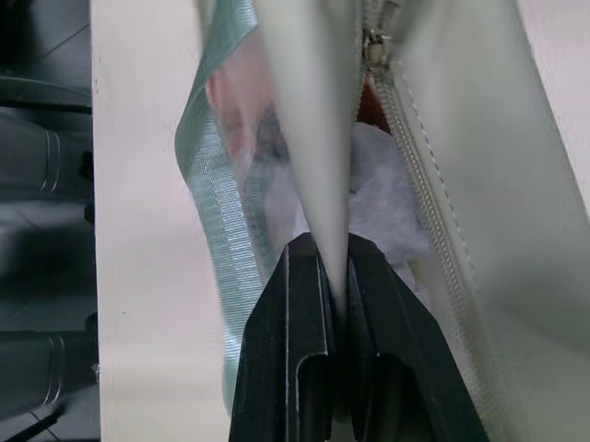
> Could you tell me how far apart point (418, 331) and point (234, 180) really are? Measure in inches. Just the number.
3.2
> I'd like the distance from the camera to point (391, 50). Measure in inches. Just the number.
3.7
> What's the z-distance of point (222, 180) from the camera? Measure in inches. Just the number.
4.9
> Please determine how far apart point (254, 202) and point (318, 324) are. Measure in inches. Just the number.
2.6
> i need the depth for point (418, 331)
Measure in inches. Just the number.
2.4
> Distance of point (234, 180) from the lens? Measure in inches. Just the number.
4.9
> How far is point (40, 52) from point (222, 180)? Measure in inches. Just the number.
39.6
